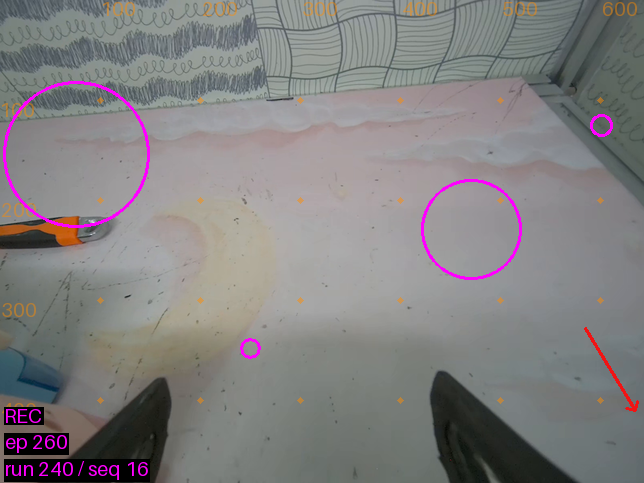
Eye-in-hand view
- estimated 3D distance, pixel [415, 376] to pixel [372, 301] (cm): 5
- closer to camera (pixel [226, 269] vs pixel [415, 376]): pixel [415, 376]
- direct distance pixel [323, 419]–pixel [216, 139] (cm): 29
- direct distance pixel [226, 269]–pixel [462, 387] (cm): 17
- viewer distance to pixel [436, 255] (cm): 20
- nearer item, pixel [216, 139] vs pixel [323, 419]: pixel [323, 419]
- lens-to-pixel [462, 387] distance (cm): 9
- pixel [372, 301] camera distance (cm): 18
